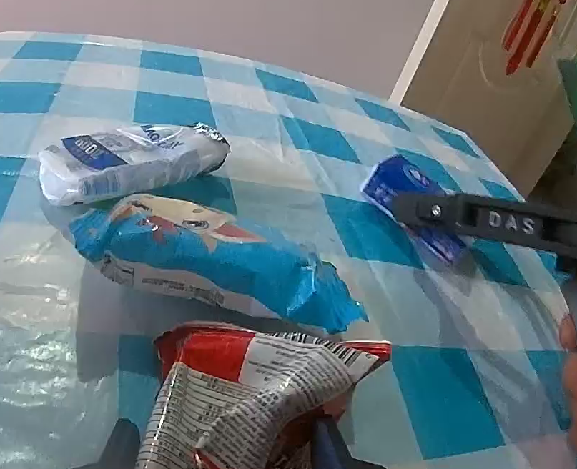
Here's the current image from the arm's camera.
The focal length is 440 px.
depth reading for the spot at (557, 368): 24 centimeters.
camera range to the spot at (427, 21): 103 centimeters.
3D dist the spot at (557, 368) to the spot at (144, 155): 27 centimeters.
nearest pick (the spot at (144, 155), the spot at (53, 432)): The spot at (53, 432).
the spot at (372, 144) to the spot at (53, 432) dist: 34 centimeters.
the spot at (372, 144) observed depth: 38 centimeters.
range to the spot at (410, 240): 27 centimeters.
